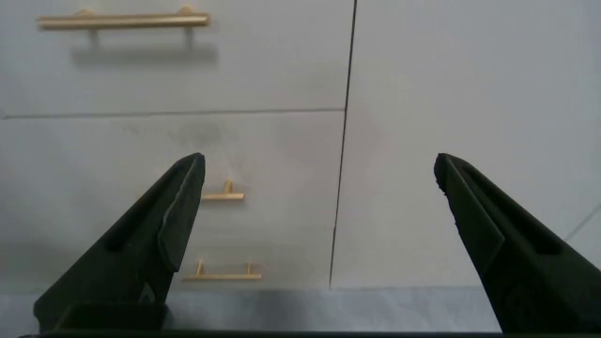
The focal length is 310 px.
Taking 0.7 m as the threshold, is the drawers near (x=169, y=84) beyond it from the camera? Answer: no
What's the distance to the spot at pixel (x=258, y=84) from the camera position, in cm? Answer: 33.4
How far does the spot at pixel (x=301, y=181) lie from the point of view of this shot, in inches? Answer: 17.4
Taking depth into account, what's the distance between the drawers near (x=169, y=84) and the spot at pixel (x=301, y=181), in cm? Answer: 21.1
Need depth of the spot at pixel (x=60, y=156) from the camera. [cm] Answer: 39.7
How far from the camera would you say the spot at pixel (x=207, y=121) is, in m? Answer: 0.364
